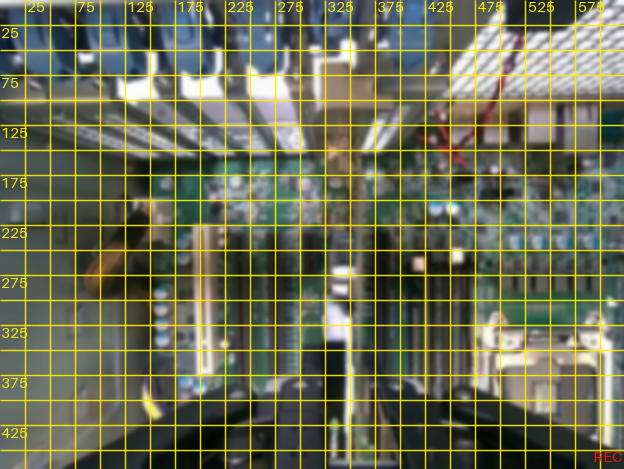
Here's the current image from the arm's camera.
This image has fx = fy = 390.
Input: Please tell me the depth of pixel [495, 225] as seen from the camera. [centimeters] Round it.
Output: 22 cm
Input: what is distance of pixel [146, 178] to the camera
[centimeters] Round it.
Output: 24 cm
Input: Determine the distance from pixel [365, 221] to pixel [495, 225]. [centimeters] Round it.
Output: 7 cm
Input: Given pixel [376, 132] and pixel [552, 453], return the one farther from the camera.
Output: pixel [376, 132]
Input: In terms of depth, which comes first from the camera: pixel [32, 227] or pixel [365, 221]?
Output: pixel [32, 227]
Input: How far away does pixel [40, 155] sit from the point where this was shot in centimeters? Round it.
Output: 15 cm
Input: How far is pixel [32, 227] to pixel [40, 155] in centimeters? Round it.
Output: 3 cm
